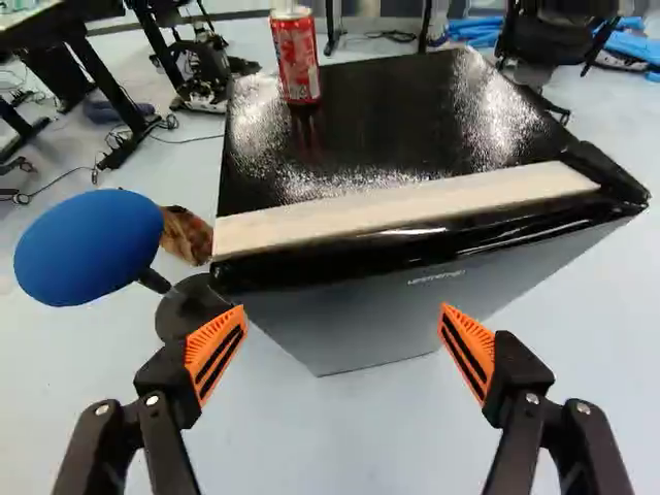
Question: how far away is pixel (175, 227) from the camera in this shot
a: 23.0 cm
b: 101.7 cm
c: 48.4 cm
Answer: b

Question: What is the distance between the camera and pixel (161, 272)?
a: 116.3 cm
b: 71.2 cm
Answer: a

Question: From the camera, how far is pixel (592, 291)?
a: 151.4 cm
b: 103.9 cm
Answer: b

